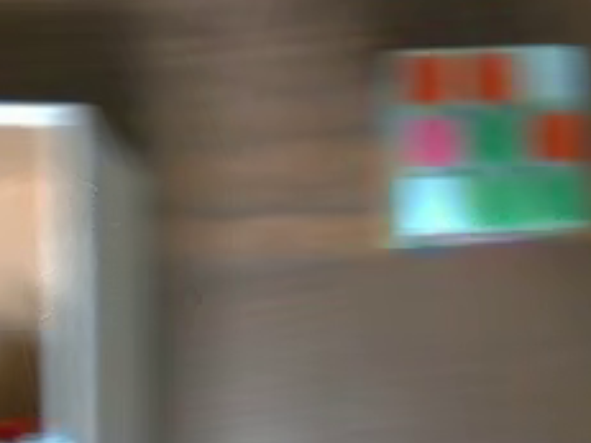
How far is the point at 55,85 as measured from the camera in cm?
30.7

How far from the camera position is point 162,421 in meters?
0.294

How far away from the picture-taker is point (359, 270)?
0.301m

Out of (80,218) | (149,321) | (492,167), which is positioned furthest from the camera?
(149,321)

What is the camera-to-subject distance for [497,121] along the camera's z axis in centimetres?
25.0

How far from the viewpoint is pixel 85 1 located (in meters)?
0.311

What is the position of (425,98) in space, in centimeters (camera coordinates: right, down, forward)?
(3.9, -3.6, 25.1)

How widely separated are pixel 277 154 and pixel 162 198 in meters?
0.044

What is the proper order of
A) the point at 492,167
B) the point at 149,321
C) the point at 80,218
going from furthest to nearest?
the point at 149,321
the point at 492,167
the point at 80,218

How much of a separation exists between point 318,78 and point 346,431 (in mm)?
129

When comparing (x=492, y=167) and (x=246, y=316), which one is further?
(x=246, y=316)

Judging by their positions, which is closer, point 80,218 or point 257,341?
point 80,218

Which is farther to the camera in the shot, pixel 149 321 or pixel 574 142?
pixel 149 321

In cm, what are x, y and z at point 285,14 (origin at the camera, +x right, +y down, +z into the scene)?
(-0.3, -7.5, 31.1)

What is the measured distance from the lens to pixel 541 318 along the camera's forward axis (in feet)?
0.984

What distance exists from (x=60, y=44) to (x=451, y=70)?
144 millimetres

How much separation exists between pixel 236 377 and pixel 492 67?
137mm

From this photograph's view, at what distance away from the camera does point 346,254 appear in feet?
0.989

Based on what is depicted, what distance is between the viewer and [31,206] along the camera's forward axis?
29.9cm

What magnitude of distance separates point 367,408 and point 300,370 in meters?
0.028

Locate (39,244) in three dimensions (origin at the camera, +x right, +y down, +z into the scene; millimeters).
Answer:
(-89, 9, 297)

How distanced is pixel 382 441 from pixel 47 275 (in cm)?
13.3

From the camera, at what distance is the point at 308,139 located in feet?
1.005
